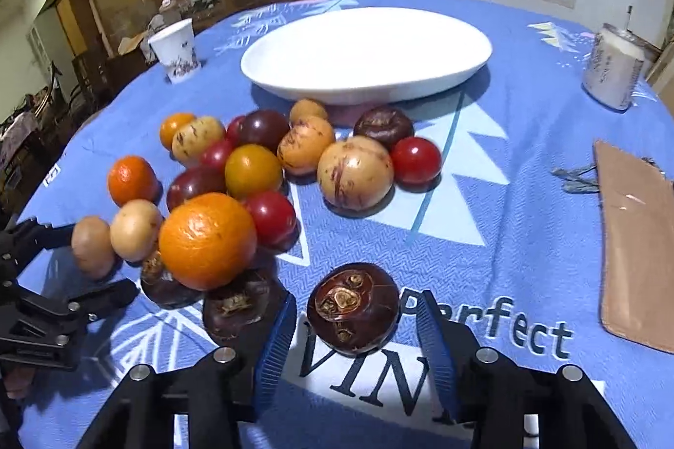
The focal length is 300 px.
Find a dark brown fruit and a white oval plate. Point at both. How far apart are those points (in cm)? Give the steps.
Dark brown fruit: pixel (354, 303), depth ~ 11.9 cm
White oval plate: pixel (357, 55), depth ~ 29.9 cm
Offset in the image plane ~ 21.9 cm
Depth offset = 29.9 - 11.9 = 18.0 cm
Distance = sqrt(offset in the image plane**2 + depth offset**2) = sqrt(21.9**2 + 18.0**2) = 28.3 cm
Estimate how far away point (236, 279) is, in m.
0.13
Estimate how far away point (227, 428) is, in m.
0.05
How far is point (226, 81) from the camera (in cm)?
31.7
